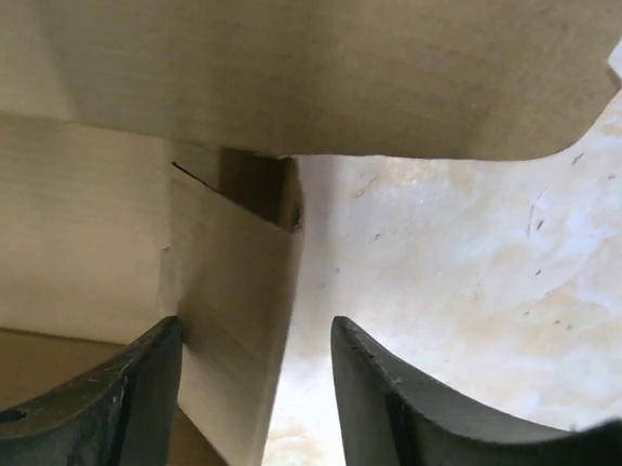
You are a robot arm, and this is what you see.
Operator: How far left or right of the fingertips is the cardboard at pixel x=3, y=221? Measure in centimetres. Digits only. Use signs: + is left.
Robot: 8.7
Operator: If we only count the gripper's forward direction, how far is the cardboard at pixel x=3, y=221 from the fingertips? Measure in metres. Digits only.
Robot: 0.033
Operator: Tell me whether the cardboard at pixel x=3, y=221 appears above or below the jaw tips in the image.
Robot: above
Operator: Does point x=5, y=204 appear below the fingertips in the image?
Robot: no
